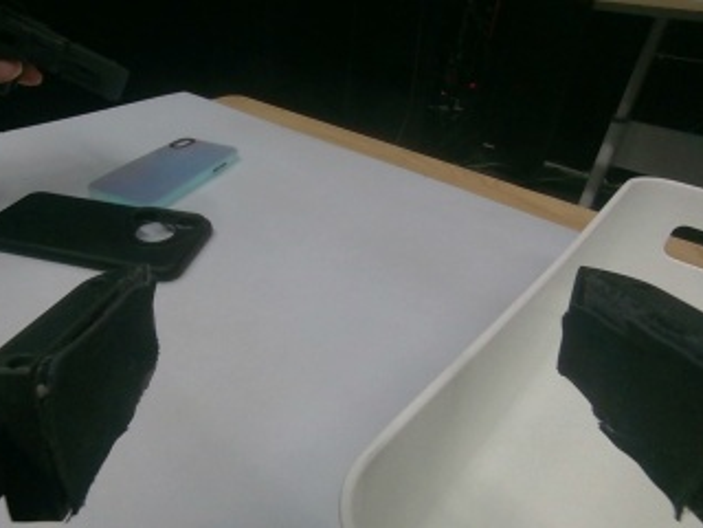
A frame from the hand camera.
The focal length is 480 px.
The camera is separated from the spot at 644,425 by 75 millimetres.
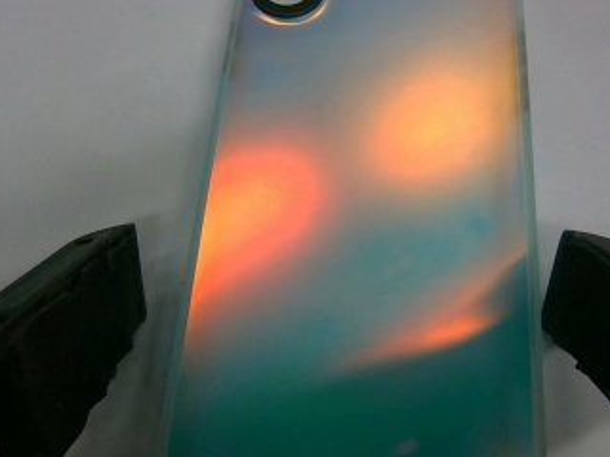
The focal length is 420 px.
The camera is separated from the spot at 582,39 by 113 millimetres.
